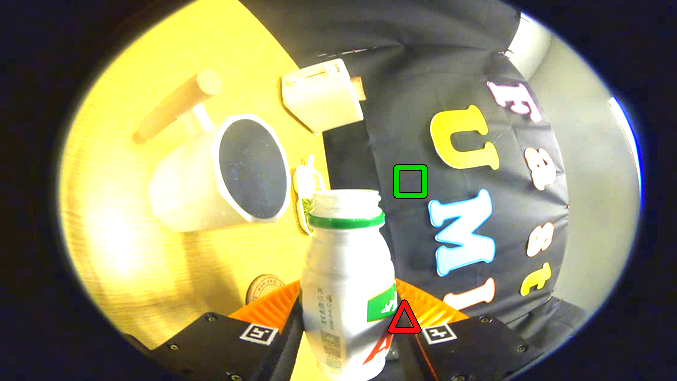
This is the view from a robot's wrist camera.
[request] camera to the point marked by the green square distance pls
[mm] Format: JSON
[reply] {"answer_mm": 728}
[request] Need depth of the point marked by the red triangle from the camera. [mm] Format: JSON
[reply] {"answer_mm": 81}
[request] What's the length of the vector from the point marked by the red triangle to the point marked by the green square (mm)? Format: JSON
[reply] {"answer_mm": 700}
